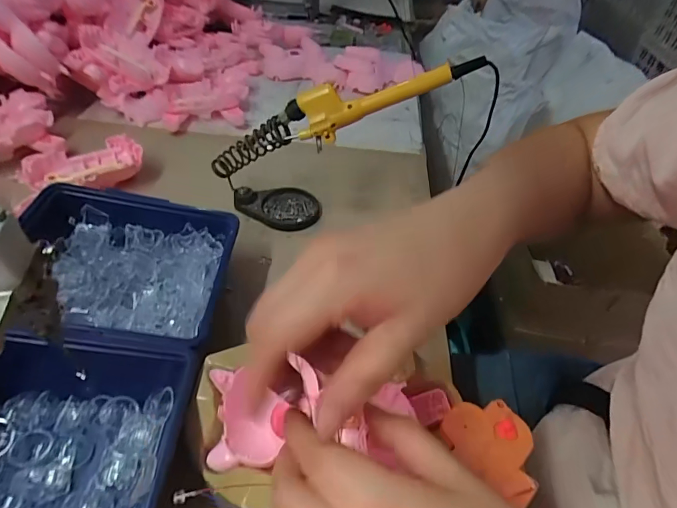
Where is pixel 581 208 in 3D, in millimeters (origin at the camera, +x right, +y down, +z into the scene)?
(185, -34, 317)

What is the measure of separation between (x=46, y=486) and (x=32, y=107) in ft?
1.531

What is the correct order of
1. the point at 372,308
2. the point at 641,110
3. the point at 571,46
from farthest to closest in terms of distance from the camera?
1. the point at 571,46
2. the point at 641,110
3. the point at 372,308

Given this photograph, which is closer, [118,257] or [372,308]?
[372,308]

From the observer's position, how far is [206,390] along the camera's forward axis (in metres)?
0.270

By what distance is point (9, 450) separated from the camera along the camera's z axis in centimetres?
26.9

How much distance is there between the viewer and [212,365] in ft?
0.918

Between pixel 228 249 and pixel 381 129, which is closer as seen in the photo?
pixel 228 249

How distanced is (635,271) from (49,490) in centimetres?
77.6

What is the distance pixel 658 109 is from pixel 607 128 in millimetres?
33

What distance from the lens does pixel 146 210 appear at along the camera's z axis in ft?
1.219

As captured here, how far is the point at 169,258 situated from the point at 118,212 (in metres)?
0.061

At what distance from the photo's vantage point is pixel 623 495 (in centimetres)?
24.0

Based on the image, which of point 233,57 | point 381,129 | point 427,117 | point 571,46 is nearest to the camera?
point 381,129

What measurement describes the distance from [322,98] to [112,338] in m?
0.266

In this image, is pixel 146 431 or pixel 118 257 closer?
pixel 146 431

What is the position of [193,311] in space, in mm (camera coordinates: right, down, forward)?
(-118, 47, 341)

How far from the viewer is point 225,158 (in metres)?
0.444

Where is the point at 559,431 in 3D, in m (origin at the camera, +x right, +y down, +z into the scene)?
(0.176, 0.141, 0.331)

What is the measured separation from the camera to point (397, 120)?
0.630 m

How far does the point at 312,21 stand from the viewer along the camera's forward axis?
915mm

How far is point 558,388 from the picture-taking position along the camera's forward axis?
38.7 centimetres

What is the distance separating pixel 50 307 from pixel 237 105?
49.4 centimetres
